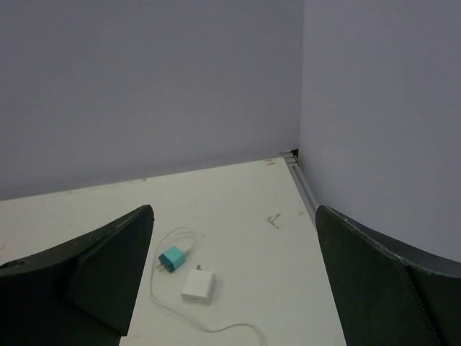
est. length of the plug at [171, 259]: 66mm
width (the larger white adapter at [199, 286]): 56mm
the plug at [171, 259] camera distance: 609mm
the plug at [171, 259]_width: 44mm
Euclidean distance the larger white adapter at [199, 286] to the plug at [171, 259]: 96mm
